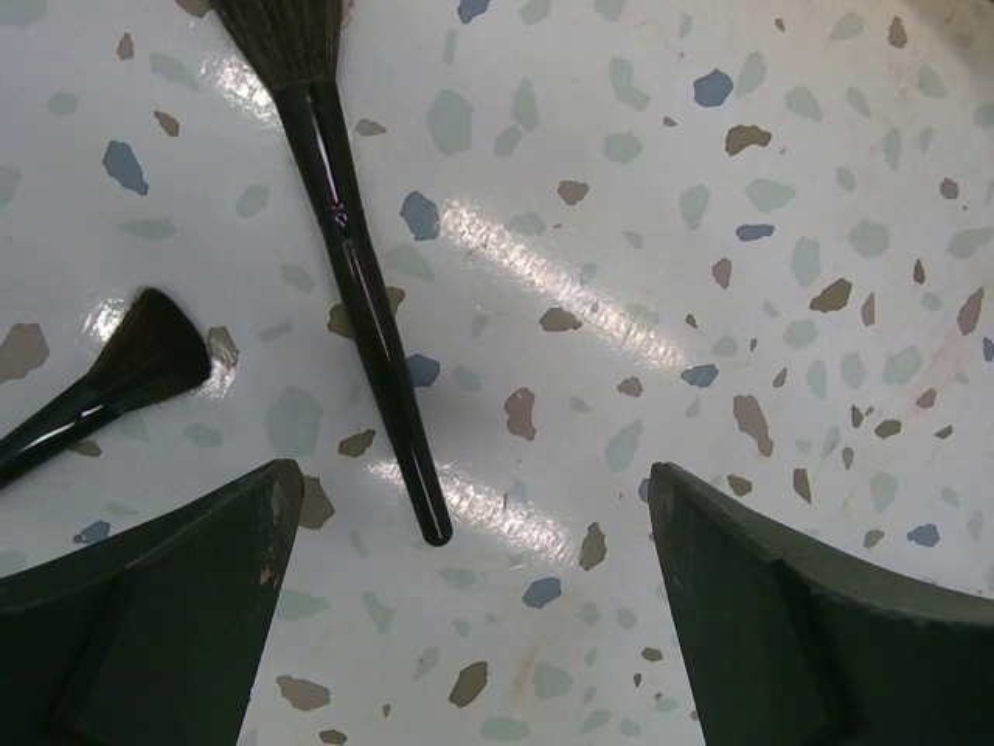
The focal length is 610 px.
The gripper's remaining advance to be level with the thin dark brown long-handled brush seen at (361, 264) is 6.8 centimeters.
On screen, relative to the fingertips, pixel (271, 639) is lower.
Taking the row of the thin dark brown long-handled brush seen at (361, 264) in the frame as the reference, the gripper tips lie below it.
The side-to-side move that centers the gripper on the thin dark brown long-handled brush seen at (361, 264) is 3.6 centimeters to the left.
